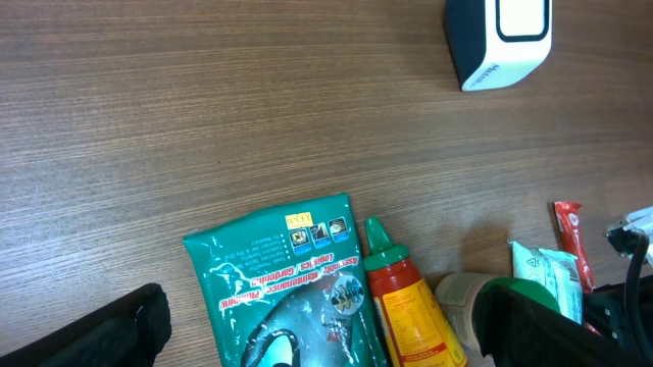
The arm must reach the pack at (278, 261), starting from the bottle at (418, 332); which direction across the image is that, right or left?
left
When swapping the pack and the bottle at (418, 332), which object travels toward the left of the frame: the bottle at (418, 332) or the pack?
the bottle
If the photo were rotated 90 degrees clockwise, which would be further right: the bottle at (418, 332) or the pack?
the pack
